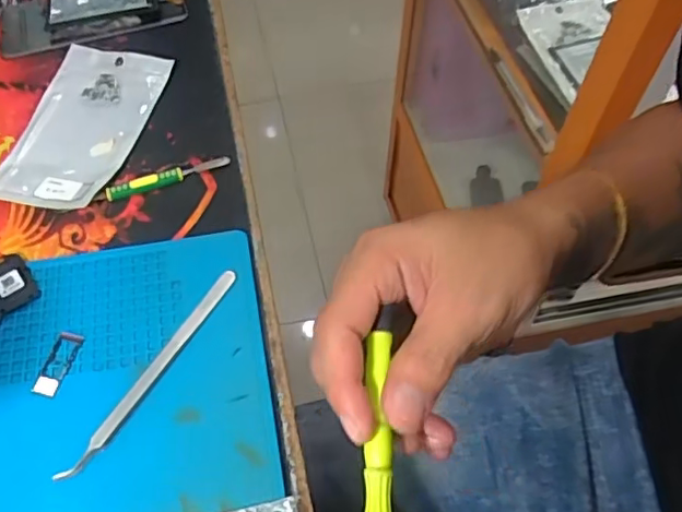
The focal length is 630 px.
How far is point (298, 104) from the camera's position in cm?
157.5

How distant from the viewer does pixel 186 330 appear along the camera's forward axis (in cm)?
36.2

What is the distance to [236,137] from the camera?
0.46 m

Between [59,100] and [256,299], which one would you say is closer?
[256,299]

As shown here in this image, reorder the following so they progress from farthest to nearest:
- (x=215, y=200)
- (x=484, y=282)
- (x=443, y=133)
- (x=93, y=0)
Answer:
(x=443, y=133) > (x=93, y=0) > (x=215, y=200) > (x=484, y=282)

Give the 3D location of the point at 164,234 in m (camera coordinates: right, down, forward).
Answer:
(-0.116, -0.014, 0.406)

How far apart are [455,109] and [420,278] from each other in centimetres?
77.9

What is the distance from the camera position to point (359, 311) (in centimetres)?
25.3

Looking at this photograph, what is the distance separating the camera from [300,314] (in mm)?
1459

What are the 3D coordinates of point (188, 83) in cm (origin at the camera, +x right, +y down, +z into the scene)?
(-11.8, -13.3, 48.3)

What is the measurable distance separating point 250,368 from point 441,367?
14.2 cm

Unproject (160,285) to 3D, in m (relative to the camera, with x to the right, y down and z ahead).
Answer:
(-0.113, 0.018, 0.384)

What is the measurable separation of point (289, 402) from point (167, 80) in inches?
10.70

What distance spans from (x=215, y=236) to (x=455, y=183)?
597 mm

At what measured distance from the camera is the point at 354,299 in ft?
0.83

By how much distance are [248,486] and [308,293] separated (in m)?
1.15

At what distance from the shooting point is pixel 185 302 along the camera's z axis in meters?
0.38

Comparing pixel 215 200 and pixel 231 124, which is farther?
pixel 231 124

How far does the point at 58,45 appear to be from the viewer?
1.677 ft

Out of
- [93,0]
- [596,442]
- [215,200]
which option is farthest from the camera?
[93,0]

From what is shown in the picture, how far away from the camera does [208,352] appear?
356mm

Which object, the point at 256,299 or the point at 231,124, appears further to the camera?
the point at 231,124

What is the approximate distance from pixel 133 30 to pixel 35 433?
34.8 centimetres
